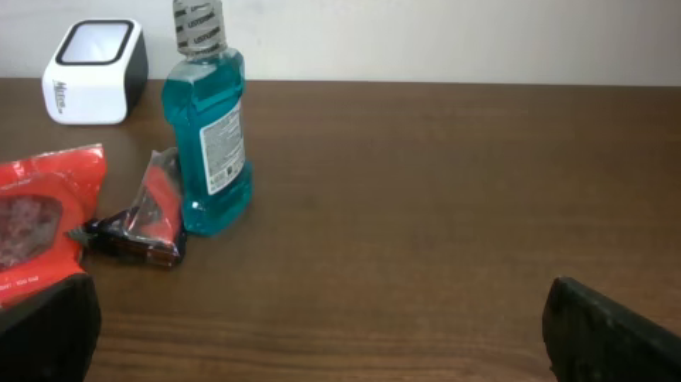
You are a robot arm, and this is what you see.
How far forward along the tool axis does the blue bottle sit relative to the gripper's fingertips?
=> 21.6 cm
In the left-right direction, how far is the blue bottle from the fingers?
=> 7.6 cm to the left
